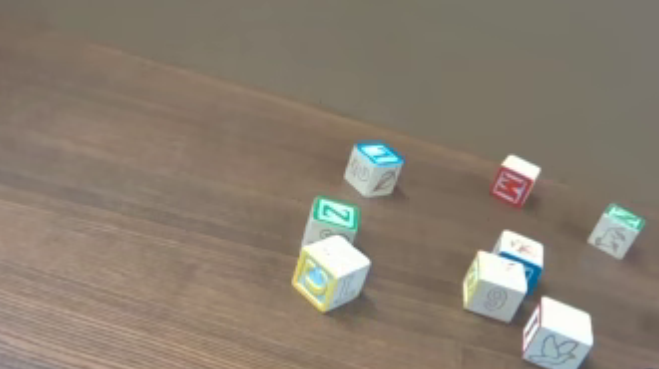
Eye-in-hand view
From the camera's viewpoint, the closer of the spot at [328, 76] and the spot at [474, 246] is the spot at [474, 246].
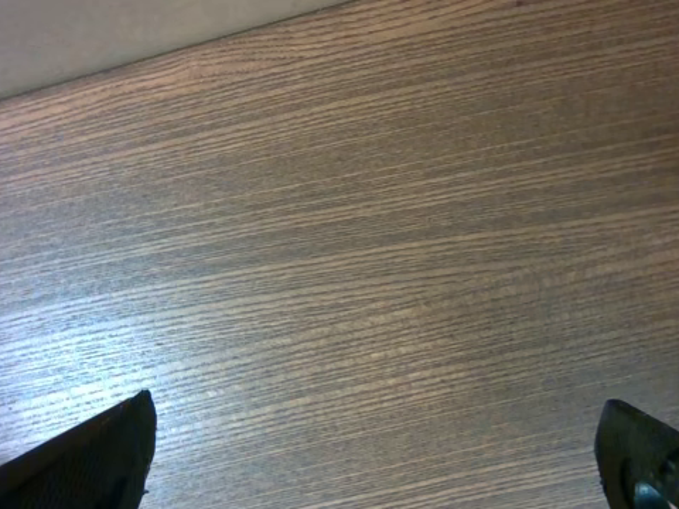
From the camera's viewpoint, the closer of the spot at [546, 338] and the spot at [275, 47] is the spot at [546, 338].
